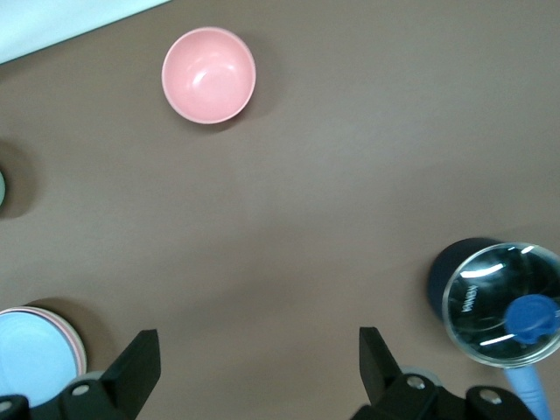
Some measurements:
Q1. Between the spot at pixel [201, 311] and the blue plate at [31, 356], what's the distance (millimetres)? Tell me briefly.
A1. approx 287 mm

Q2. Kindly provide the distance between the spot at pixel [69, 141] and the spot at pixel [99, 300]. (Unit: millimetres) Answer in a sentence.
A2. I'd say 276 mm.

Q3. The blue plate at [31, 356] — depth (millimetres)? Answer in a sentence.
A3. I'd estimate 554 mm.

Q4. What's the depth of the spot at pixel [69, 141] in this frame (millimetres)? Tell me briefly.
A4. 563 mm, roughly.

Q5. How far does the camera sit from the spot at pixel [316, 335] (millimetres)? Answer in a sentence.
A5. The depth is 561 mm.

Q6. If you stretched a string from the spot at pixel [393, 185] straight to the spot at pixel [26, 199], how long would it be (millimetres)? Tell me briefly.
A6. Close to 616 mm.

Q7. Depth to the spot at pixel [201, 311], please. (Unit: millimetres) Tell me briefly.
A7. About 572 mm from the camera.

